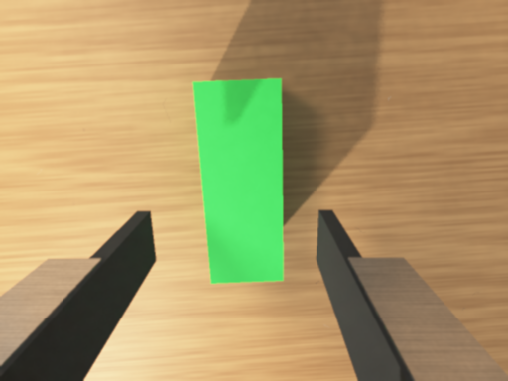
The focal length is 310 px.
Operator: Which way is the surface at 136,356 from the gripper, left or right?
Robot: Left.
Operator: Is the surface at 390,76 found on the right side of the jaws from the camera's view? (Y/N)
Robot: Y.
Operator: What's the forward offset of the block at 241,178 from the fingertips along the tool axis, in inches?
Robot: Roughly 1.3 in.
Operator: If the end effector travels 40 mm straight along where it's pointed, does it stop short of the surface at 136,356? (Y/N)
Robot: Y.
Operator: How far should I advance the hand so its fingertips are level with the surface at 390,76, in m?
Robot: Roughly 0.094 m.
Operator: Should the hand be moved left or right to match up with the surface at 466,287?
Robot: Right.
